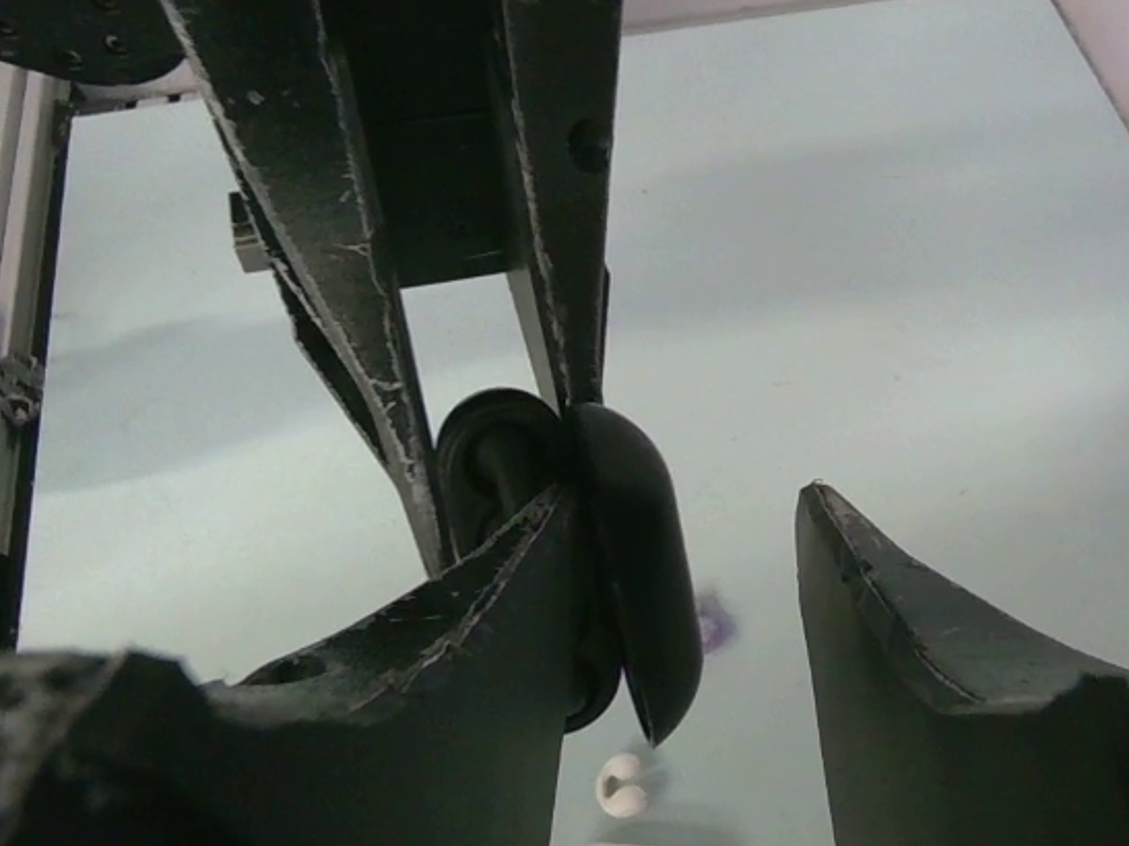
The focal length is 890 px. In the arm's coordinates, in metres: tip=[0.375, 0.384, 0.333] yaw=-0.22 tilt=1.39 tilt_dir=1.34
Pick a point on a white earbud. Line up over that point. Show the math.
White earbud: at (622, 797)
Spot straight below the gripper: (689, 501)
Offset right in the image ~ -0.014 m
Offset up in the image ~ -0.019 m
Image right, in the arm's axes = (cos(yaw), sin(yaw)) = (cos(-0.22), sin(-0.22)) = (0.976, -0.218)
Image up, in the arm's axes = (-sin(yaw), cos(yaw)) = (0.218, 0.976)
Move = offset right * image right + offset up * image up = -0.014 * (0.976, -0.218) + (-0.019) * (0.218, 0.976) = (-0.018, -0.015) m
Goal = tip + move = (0.375, 0.384) + (-0.018, -0.015) = (0.357, 0.369) m
Length of the move = sqrt((-0.018)**2 + (-0.015)**2) = 0.023 m
Lined up before moving (within 0.02 m)? 0.023 >= 0.02, so no
